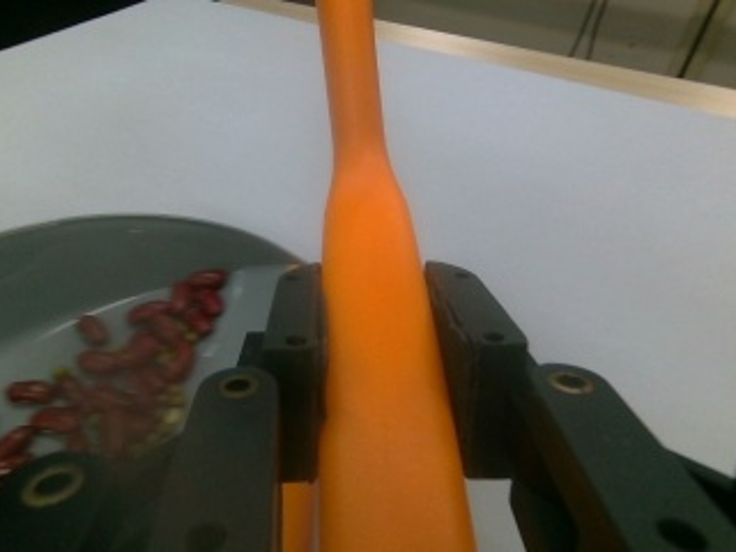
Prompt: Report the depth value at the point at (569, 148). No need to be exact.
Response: 0.28 m.

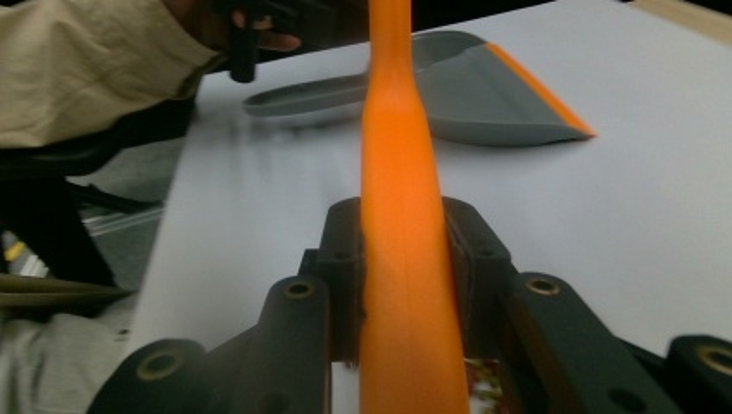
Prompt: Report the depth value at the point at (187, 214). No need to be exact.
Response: 0.27 m.

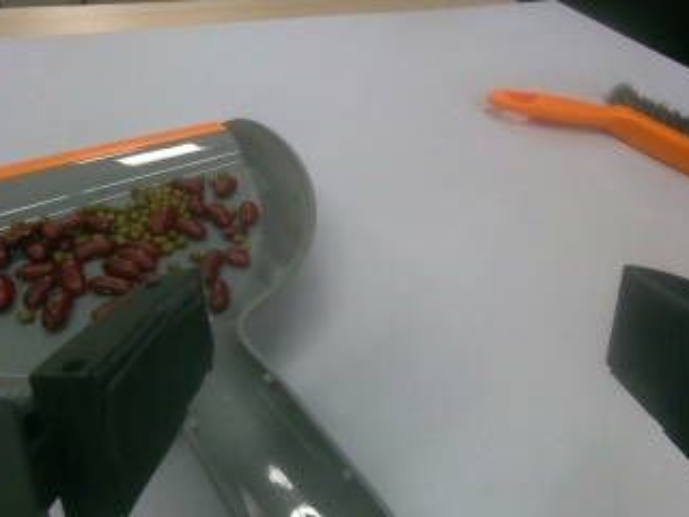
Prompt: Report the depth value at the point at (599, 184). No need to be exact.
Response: 0.30 m.

